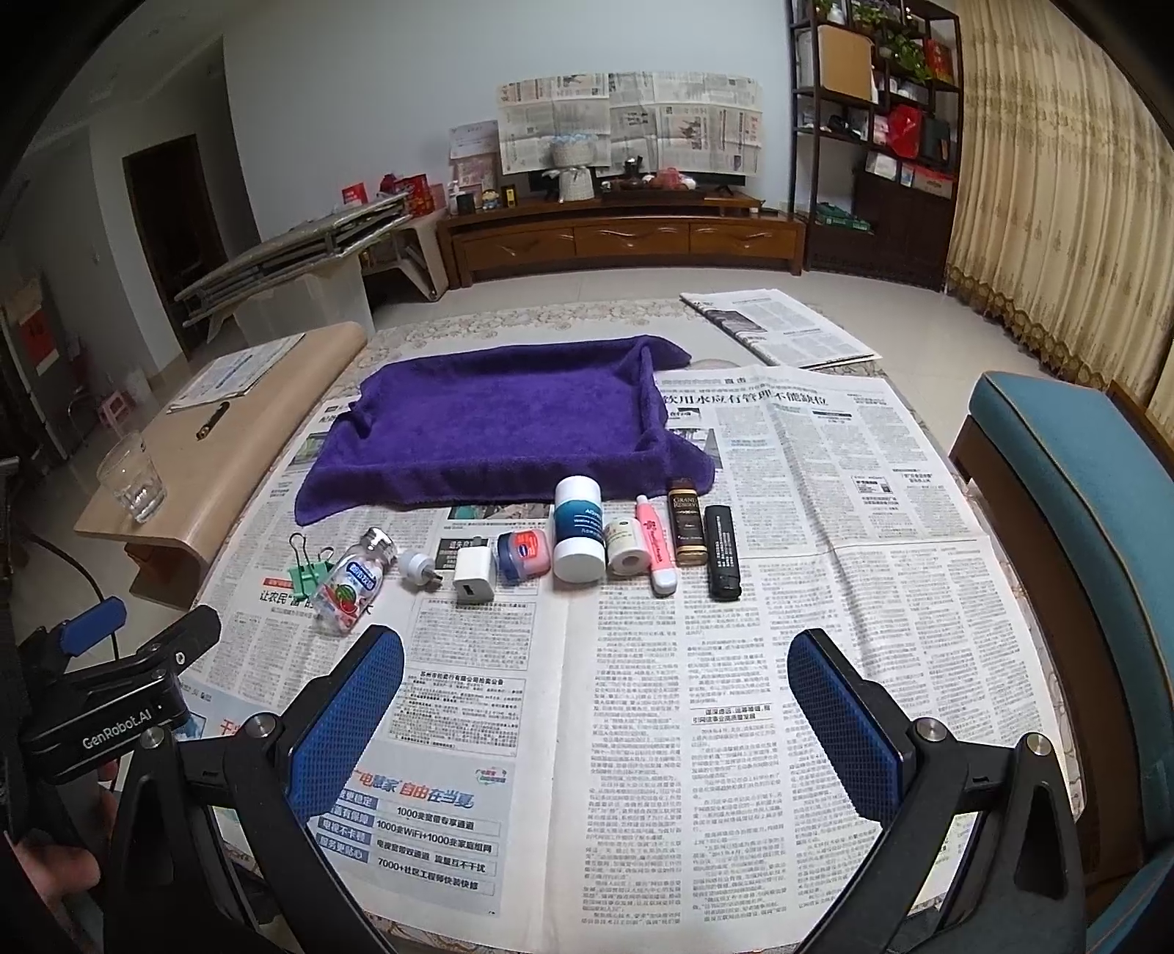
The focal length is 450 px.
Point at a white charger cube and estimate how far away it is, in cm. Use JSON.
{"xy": [475, 574], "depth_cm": 29.8}
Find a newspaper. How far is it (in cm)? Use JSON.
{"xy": [695, 820], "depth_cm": 19.9}
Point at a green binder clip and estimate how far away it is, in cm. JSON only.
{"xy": [307, 574], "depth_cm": 33.2}
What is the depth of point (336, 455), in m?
0.41
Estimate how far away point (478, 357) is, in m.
0.51
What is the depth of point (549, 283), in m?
1.98
